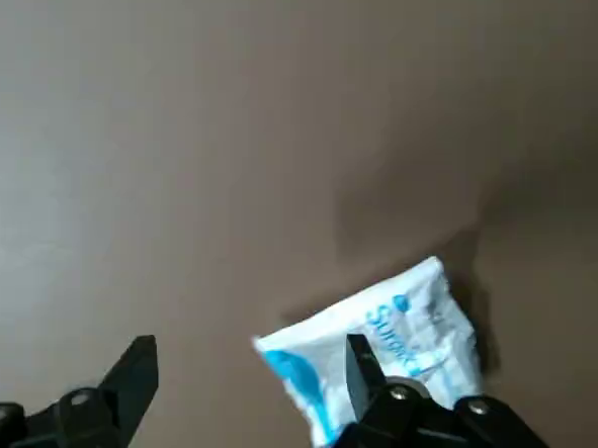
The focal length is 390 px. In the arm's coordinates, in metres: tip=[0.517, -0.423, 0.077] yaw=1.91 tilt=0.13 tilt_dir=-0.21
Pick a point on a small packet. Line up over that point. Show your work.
Small packet: pixel (380, 343)
Spot straight below the gripper: (269, 275)
Error right in the picture ≈ 0.060 m
Error up in the picture ≈ -0.028 m
Picture right, in the arm's axes = (cos(yaw), sin(yaw)) = (cos(1.91), sin(1.91)) = (-0.333, 0.943)
Picture up, in the arm's axes = (-sin(yaw), cos(yaw)) = (-0.943, -0.333)
Move = error right × picture right + error up × picture up = 0.060 × (-0.333, 0.943) + (-0.028) × (-0.943, -0.333) = (0.006, 0.066) m
Goal = tip + move = (0.517, -0.423) + (0.006, 0.066) = (0.523, -0.357) m
Length of the move = √(0.006² + 0.066²) = 0.066 m
Already lined up (within 0.02 m)? 0.066 ≥ 0.02, so no
